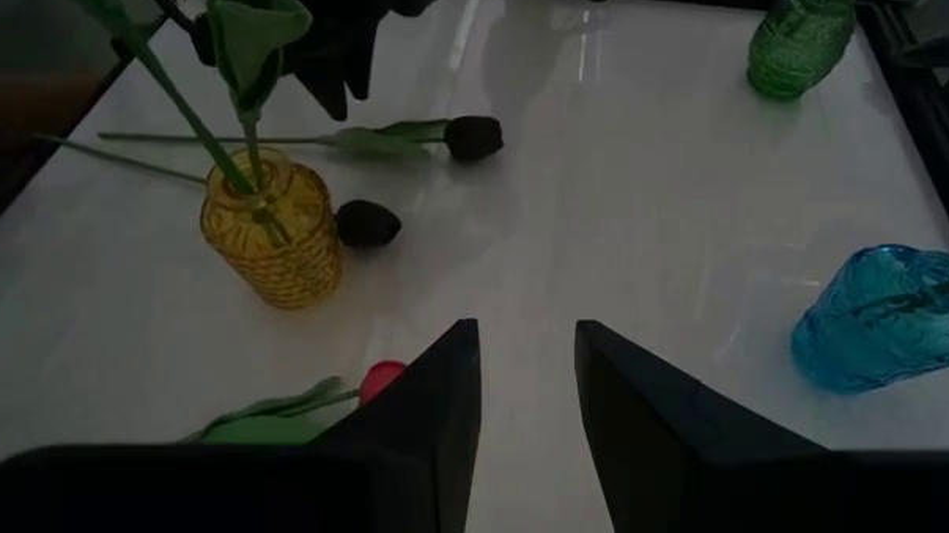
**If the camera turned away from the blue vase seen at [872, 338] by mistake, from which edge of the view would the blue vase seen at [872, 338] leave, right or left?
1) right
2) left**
1) right

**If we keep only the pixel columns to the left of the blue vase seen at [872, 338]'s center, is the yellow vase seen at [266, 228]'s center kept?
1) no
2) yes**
2) yes

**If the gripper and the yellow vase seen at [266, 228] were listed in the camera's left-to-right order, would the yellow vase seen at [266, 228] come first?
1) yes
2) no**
1) yes

